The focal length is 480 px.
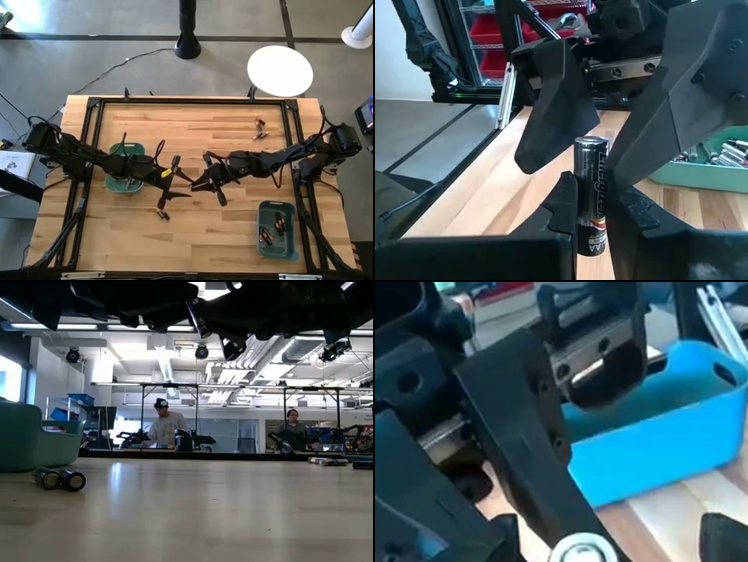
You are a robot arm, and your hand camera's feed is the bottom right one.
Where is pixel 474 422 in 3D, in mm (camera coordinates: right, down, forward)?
(-27, 0, 149)

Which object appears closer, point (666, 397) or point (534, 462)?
point (534, 462)

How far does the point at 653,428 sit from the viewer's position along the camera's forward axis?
1.283 ft

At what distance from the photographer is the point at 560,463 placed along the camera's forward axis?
0.13 meters

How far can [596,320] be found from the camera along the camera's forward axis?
0.593 ft

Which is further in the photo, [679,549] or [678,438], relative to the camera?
[678,438]

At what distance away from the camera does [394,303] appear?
145 mm

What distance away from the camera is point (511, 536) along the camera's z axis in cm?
9.4

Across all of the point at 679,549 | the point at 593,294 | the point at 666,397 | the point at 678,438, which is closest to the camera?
the point at 593,294

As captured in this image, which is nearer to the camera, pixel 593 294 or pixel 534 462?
pixel 534 462

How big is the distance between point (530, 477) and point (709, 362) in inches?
16.34

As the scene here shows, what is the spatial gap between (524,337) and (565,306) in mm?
31

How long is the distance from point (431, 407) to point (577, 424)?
1.241 ft

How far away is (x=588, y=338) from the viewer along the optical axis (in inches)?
7.03

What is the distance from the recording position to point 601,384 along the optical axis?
0.660 feet

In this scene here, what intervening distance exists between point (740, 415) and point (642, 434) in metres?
0.09

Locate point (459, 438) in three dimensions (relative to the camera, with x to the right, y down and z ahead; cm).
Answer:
(-3.3, 0.6, 15.8)

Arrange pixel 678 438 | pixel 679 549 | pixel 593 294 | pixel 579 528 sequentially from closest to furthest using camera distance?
pixel 579 528, pixel 593 294, pixel 679 549, pixel 678 438

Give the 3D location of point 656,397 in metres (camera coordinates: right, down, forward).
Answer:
(0.105, -0.027, 0.533)

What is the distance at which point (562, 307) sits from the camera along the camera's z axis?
0.17 m

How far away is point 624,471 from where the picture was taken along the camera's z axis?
1.335ft

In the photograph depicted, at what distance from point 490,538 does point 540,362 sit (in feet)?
0.24

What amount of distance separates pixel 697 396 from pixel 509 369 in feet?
1.36
